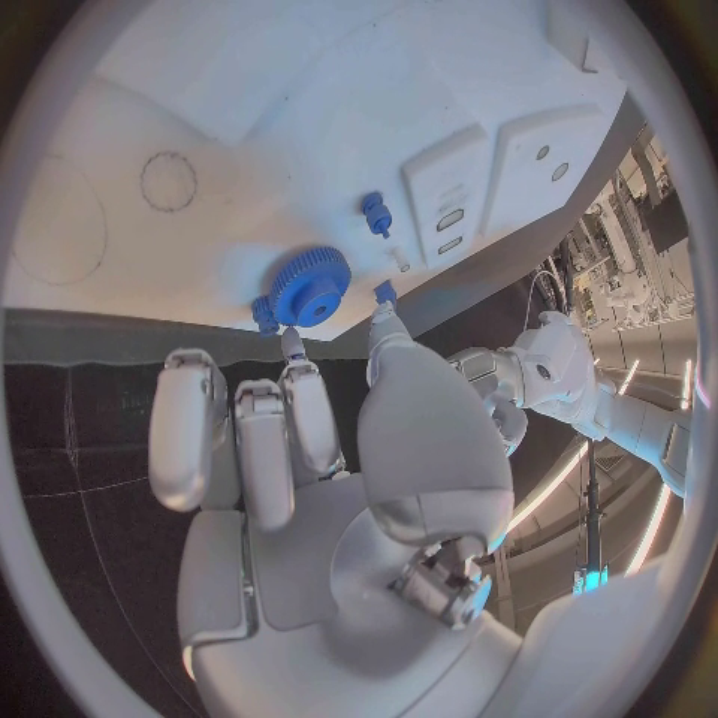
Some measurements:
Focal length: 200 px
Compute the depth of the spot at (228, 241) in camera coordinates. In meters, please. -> 0.086 meters
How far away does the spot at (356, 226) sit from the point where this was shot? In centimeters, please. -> 11.8 centimeters
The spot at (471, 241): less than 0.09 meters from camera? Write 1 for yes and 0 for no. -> 0
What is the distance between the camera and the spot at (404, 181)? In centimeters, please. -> 9.4 centimeters
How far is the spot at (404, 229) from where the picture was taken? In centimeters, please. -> 13.6 centimeters
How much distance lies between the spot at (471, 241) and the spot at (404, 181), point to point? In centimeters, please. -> 12.6 centimeters
